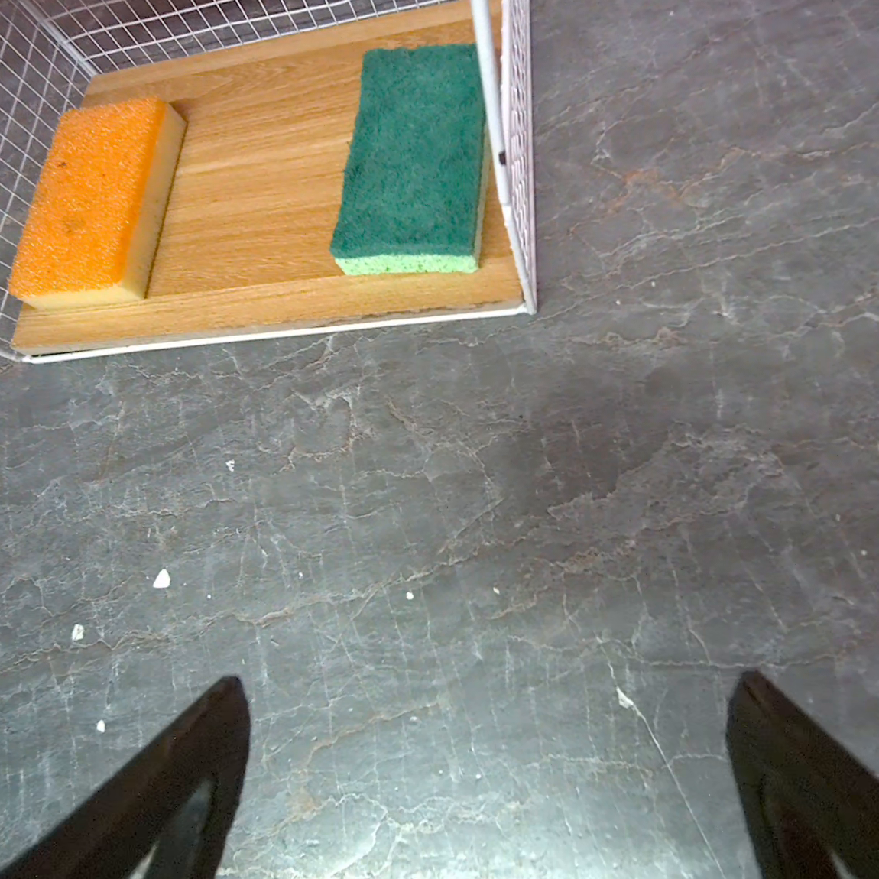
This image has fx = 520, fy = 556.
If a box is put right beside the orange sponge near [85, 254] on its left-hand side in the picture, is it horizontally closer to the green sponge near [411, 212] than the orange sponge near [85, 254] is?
No
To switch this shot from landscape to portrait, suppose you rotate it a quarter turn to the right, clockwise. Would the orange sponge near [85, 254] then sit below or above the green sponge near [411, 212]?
Above
